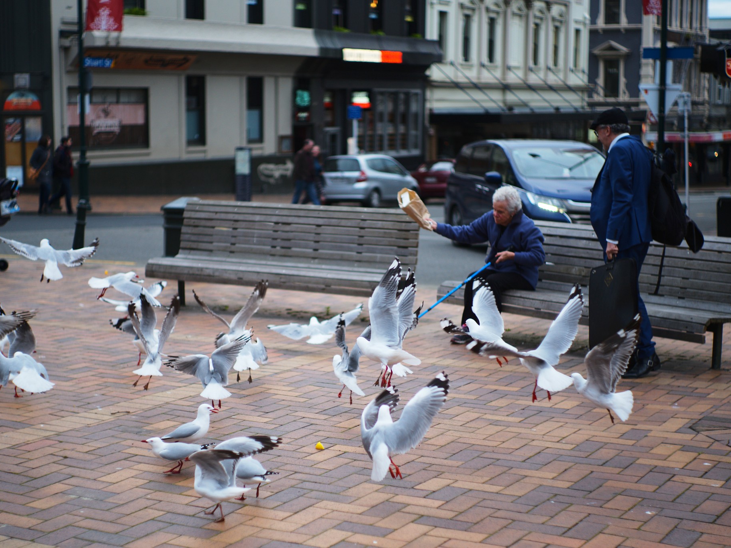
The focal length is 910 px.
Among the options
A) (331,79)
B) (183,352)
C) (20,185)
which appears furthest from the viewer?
(331,79)

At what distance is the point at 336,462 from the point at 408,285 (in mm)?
1718

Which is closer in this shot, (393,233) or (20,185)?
(393,233)

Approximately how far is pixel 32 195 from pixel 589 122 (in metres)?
33.4

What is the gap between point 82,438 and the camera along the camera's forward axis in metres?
5.40

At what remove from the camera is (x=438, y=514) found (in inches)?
168

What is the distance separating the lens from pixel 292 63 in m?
33.7

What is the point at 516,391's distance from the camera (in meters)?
6.49

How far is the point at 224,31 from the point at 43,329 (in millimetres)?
23806

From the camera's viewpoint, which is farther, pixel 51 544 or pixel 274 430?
pixel 274 430

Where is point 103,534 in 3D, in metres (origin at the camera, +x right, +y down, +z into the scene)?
(-1.16, 1.15, 4.05)

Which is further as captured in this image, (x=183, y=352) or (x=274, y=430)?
(x=183, y=352)

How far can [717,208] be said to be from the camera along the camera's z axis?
15.8 meters

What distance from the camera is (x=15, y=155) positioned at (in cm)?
2610

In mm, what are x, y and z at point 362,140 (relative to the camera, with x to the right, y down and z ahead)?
(-143, -5620, 38283)

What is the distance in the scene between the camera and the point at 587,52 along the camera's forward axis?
57065 millimetres

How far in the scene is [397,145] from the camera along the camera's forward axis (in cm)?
4018

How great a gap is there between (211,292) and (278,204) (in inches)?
66.1

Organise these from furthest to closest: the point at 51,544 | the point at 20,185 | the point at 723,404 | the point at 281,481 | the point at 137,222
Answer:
1. the point at 20,185
2. the point at 137,222
3. the point at 723,404
4. the point at 281,481
5. the point at 51,544

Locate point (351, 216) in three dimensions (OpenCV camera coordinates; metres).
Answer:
(-0.14, -0.57, 9.04)

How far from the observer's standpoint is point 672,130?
54723 mm

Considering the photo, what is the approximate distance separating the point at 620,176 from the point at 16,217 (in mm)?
17765

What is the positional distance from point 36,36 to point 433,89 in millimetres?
20879
